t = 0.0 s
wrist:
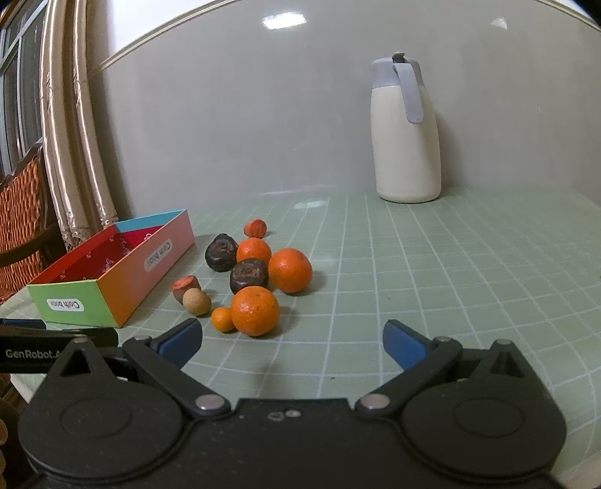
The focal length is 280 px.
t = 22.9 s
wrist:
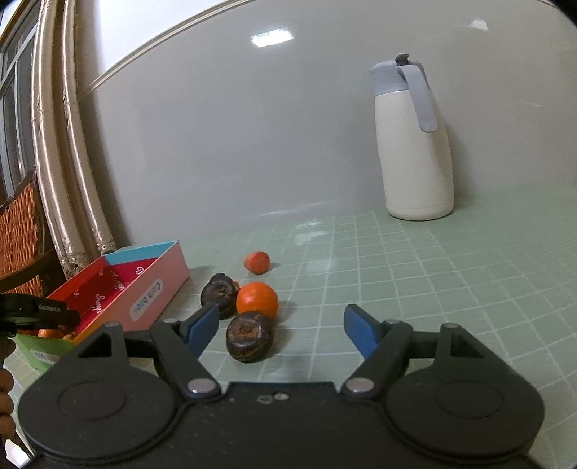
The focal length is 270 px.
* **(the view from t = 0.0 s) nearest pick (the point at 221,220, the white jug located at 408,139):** the white jug located at 408,139
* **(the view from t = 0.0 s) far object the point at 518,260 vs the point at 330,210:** the point at 330,210
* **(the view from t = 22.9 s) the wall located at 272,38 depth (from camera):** 45 centimeters
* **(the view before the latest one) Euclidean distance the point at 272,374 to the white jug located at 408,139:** 41 centimeters
